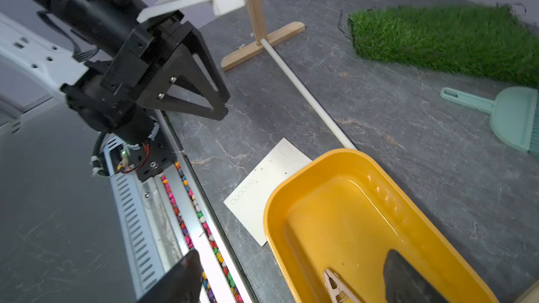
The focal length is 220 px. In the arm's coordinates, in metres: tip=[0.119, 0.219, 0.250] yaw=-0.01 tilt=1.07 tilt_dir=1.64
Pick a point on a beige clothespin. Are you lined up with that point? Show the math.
Beige clothespin: pixel (342, 291)
Where the gripper would land if lowered vertically: (316, 288)
Offset right in the image ≈ 0.032 m
Offset up in the image ≈ -0.003 m
Image right, in the arm's axes = (cos(yaw), sin(yaw)) = (cos(-0.01), sin(-0.01)) = (1.000, -0.010)
Image up, in the arm's axes = (-sin(yaw), cos(yaw)) = (0.010, 1.000)
Move = offset right × image right + offset up × image up = 0.032 × (1.000, -0.010) + (-0.003) × (0.010, 1.000) = (0.032, -0.003) m
Goal = tip + move = (0.119, 0.219) + (0.032, -0.003) = (0.151, 0.216) m
Distance to move = √(0.032² + (-0.003)²) = 0.032 m
Lined up (within 0.02 m)? 0.032 ≥ 0.02, so no
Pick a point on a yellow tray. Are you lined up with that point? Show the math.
Yellow tray: pixel (340, 214)
Where the gripper would land if lowered vertically: (316, 288)
Offset right in the image ≈ 0.039 m
Offset up in the image ≈ 0.085 m
Image right, in the arm's axes = (cos(yaw), sin(yaw)) = (cos(-0.01), sin(-0.01)) = (1.000, -0.010)
Image up, in the arm's axes = (-sin(yaw), cos(yaw)) = (0.010, 1.000)
Move = offset right × image right + offset up × image up = 0.039 × (1.000, -0.010) + 0.085 × (0.010, 1.000) = (0.040, 0.085) m
Goal = tip + move = (0.119, 0.219) + (0.040, 0.085) = (0.159, 0.304) m
Distance to move = √(0.040² + 0.085²) = 0.094 m
Lined up (within 0.02 m)? 0.094 ≥ 0.02, so no
